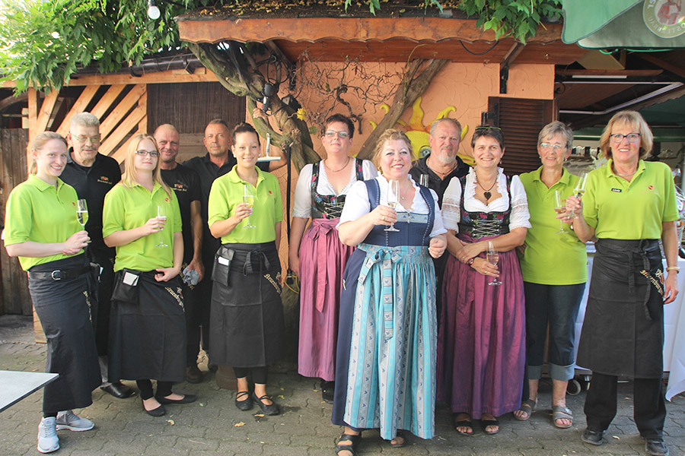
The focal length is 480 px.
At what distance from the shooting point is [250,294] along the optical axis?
3.49 metres

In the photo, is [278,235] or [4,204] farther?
[4,204]

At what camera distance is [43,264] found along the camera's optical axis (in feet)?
9.76

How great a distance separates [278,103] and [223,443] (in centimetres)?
286

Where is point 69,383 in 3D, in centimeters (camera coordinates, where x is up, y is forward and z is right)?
(-101, 309, -176)

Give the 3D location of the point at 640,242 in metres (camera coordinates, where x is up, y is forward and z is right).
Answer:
(-0.09, 3.08, 1.92)

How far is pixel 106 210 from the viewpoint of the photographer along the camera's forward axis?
129 inches

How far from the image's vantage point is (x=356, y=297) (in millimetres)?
2875

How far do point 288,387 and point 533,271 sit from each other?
7.23 feet

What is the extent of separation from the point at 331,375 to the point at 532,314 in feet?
5.11

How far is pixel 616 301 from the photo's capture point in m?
3.15

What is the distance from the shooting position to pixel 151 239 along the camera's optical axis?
338cm

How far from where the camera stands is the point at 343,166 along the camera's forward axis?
363 cm

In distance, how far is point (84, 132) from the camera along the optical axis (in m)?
3.49

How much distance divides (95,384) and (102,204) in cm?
130

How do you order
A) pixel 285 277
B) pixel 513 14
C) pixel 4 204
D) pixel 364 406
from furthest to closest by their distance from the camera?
1. pixel 4 204
2. pixel 285 277
3. pixel 513 14
4. pixel 364 406

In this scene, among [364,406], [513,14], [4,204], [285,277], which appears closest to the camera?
[364,406]

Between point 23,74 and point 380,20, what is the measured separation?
3696 mm

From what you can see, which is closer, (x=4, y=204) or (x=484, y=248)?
(x=484, y=248)

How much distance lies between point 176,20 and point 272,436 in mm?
3167

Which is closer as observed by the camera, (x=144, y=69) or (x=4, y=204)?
(x=144, y=69)

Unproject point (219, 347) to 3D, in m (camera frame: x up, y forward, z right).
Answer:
(-0.89, 3.55, -0.91)

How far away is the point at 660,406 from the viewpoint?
10.4ft
